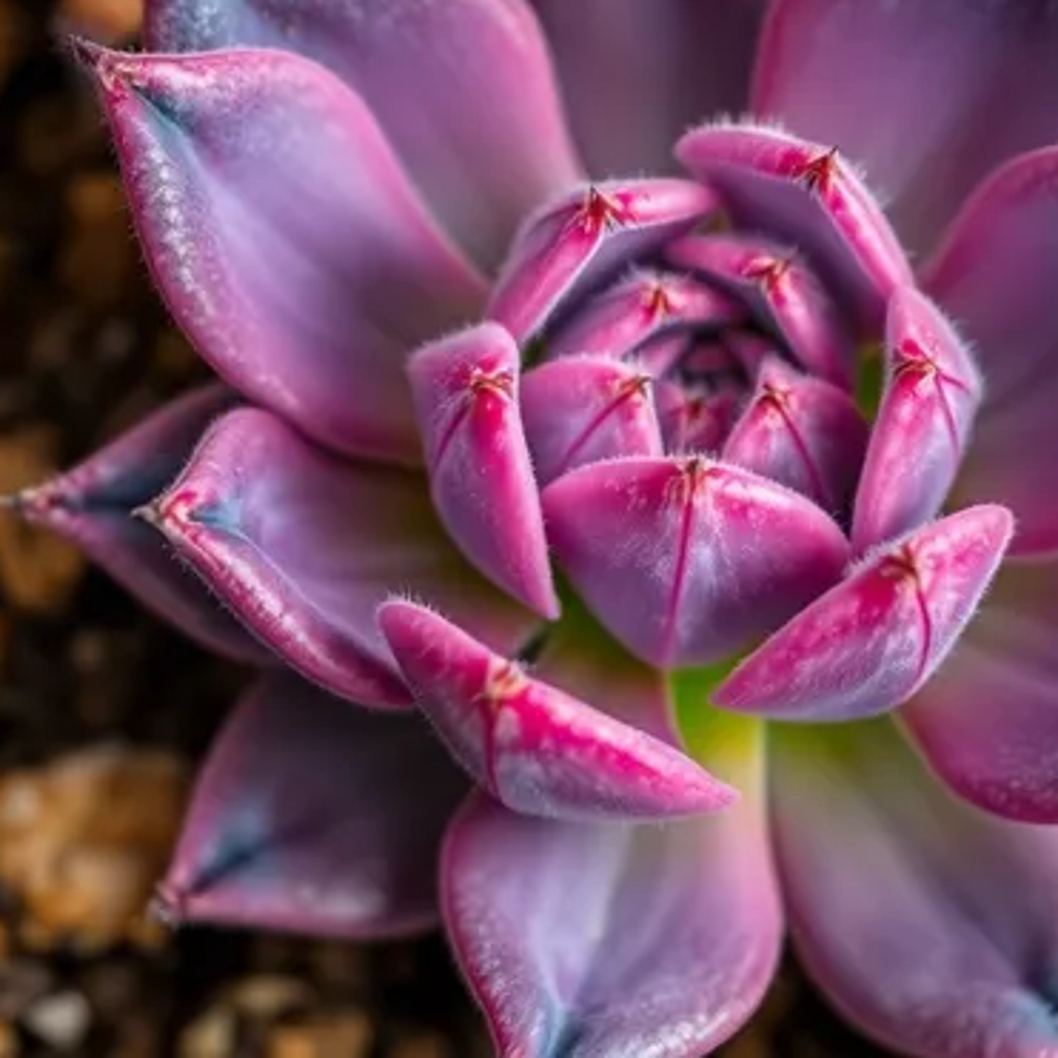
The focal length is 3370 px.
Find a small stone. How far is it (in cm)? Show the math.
Location: (84, 842)
Opposite edges: (24, 939), (152, 751)
Apparent size = √((152 - 24)² + (939 - 751)²) = 227 px
True size ≈ 1.5 cm
Distance from the camera = focal length × true size / apparent size = 3370 × 1.5 / 227 = 22.3 cm
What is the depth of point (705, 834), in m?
0.199
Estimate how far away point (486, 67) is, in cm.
20.3
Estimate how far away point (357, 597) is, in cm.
19.5
